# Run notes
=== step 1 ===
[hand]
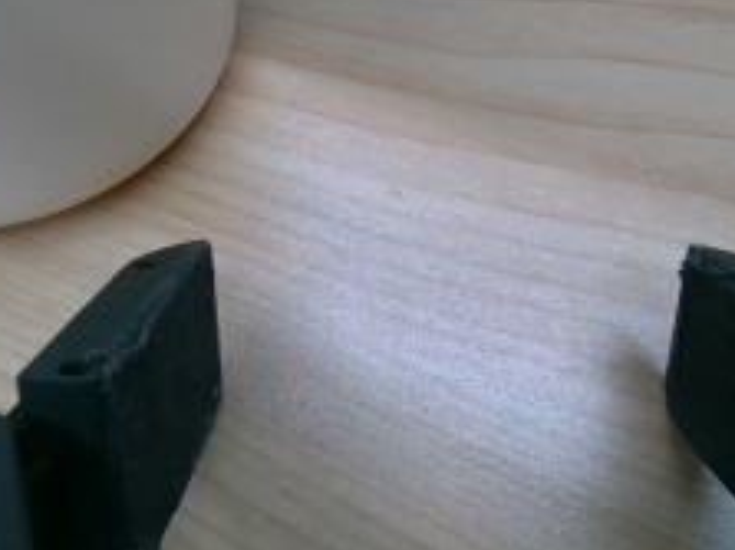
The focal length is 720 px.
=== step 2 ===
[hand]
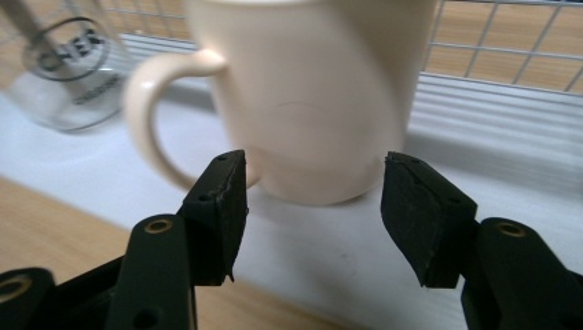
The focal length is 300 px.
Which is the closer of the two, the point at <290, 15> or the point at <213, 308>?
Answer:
Looking at the point at <290, 15> and the point at <213, 308>, the camera sits closer to the point at <290, 15>.
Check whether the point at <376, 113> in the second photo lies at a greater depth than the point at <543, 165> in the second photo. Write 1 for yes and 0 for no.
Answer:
0
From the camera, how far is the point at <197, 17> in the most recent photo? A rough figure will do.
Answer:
The distance from the camera to the point at <197, 17> in the most recent photo is 8 cm.
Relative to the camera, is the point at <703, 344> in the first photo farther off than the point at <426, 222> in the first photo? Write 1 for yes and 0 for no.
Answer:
0
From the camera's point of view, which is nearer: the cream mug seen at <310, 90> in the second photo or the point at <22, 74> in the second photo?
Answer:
Of the cream mug seen at <310, 90> in the second photo and the point at <22, 74> in the second photo, the shallower in depth is the cream mug seen at <310, 90> in the second photo.
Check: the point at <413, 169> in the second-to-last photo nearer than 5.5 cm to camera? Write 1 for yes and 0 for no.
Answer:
0
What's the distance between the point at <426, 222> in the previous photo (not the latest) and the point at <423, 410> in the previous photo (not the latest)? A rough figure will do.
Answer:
The point at <426, 222> in the previous photo (not the latest) and the point at <423, 410> in the previous photo (not the latest) are 3 cm apart.
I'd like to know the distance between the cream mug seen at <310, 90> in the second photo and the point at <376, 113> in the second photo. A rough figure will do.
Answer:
As the crow flies, the cream mug seen at <310, 90> in the second photo to the point at <376, 113> in the second photo is 3 cm.
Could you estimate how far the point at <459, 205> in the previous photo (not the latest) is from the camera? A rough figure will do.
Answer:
The range from the camera to the point at <459, 205> in the previous photo (not the latest) is 12 cm.
